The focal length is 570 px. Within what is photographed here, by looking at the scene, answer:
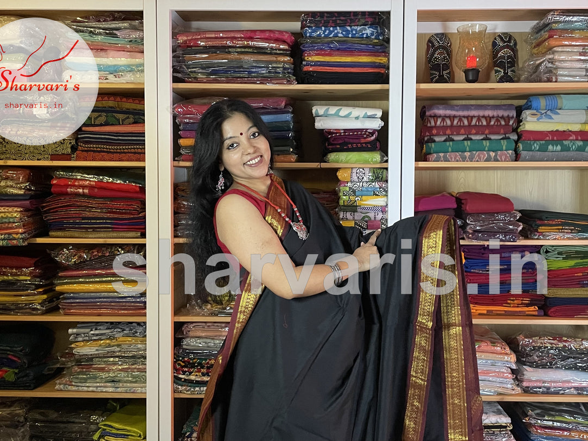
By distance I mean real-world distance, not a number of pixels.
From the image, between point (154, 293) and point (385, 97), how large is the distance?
1.37 meters

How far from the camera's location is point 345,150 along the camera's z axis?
2.46 m

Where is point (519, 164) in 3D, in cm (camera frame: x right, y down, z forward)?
(97, -24, 238)

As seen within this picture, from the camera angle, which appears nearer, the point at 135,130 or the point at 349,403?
the point at 349,403

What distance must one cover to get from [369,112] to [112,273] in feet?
4.35

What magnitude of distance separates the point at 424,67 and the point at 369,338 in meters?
1.61

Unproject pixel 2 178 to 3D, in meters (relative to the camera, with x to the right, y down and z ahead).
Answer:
(-1.26, -0.18, 2.56)

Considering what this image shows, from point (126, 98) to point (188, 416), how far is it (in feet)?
4.98

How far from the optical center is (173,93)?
2.48 m

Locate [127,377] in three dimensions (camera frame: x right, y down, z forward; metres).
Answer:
(-0.74, 0.70, 2.58)

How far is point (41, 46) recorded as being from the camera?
2565mm

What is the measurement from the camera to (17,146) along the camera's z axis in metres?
2.55

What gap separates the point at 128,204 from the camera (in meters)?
2.51

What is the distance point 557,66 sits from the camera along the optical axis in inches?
92.1

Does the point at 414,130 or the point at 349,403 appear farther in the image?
the point at 414,130

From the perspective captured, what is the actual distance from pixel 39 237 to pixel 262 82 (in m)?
1.21

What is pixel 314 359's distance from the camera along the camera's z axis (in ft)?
5.26

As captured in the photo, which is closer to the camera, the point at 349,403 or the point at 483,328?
the point at 349,403

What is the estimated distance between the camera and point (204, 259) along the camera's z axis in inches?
73.6

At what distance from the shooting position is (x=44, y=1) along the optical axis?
2.42 metres

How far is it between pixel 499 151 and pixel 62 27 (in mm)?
1984
